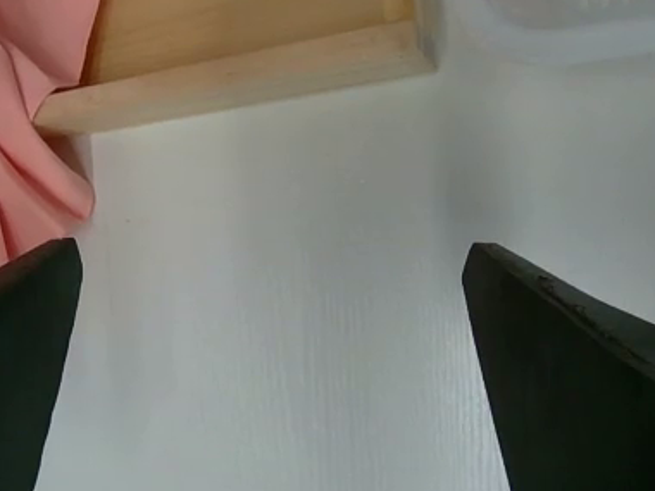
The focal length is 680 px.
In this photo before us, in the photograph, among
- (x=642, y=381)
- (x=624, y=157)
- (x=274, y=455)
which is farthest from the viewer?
(x=274, y=455)

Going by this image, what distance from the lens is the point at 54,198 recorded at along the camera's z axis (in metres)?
0.453

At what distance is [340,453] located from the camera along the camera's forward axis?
0.411m

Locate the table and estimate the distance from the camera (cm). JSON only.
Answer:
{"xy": [271, 254], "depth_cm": 42.7}

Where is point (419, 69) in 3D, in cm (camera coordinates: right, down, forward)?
(5.0, -9.6, 37.0)

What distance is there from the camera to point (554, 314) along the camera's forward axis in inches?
4.22

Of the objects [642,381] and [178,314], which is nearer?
[642,381]

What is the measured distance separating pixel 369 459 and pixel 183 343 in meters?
0.144

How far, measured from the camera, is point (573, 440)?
101 millimetres

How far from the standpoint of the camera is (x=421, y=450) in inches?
15.43

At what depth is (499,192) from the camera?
14.75 inches

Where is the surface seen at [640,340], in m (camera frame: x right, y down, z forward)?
(0.043, 0.013, 0.096)

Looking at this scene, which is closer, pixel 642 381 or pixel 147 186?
pixel 642 381

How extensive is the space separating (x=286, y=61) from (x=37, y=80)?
7.14 inches

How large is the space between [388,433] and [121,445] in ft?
0.652

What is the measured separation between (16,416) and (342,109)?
322mm

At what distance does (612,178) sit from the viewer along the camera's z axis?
35.4cm

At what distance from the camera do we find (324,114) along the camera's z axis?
16.17 inches
